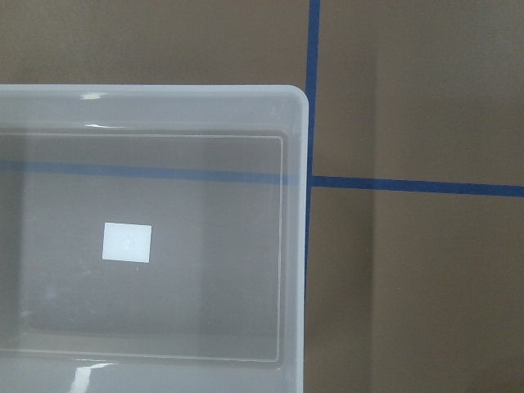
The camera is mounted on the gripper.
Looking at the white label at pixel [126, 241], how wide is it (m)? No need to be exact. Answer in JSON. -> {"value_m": 0.04}
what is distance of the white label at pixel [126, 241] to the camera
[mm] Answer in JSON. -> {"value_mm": 360}
